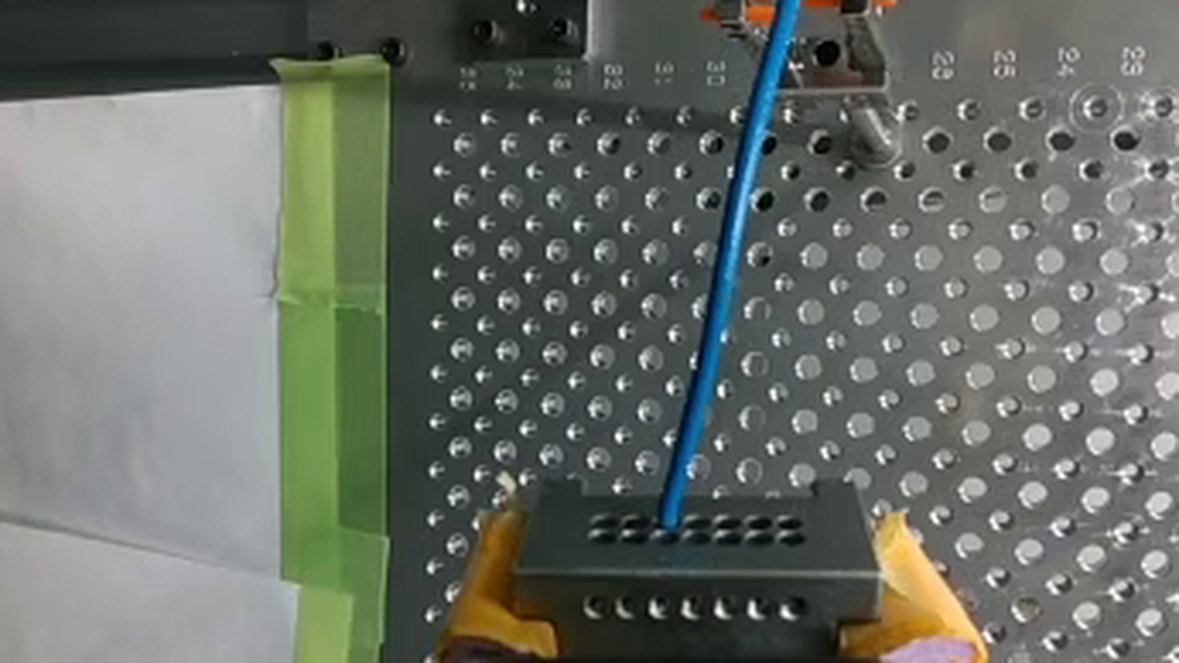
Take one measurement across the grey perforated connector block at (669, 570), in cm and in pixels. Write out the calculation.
Actual size ≈ 3.9 cm
Opposite edges: (517, 570), (876, 570)
Apparent size = 876 − 517 = 359 px
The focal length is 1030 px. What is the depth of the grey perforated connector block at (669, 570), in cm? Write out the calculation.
Distance = focal length × actual size ÷ apparent size = 1030 × 3.9 ÷ 359 = 11.2 cm
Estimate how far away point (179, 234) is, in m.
0.445
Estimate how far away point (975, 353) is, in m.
0.357
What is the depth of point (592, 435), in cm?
39.9
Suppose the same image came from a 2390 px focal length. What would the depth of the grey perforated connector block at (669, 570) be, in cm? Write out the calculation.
Distance = focal length × actual size ÷ apparent size = 2390 × 3.9 ÷ 359 = 26.0 cm
